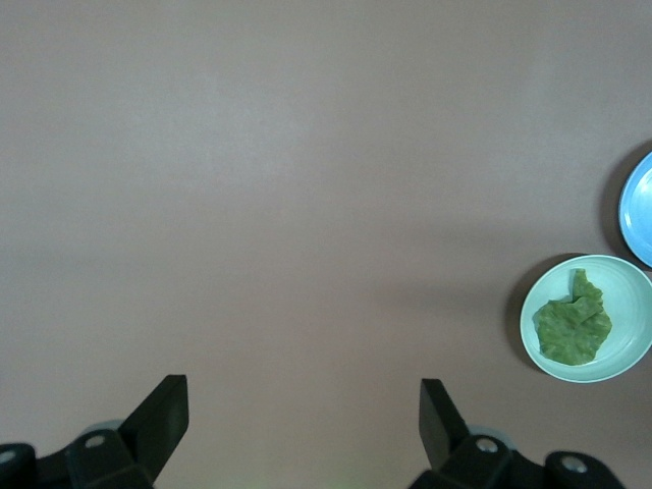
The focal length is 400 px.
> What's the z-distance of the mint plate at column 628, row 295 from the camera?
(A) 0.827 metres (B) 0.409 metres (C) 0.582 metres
(C)
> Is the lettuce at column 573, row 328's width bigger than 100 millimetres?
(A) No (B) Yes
(B)
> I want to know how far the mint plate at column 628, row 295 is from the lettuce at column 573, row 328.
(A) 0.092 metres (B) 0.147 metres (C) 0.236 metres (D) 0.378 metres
(A)
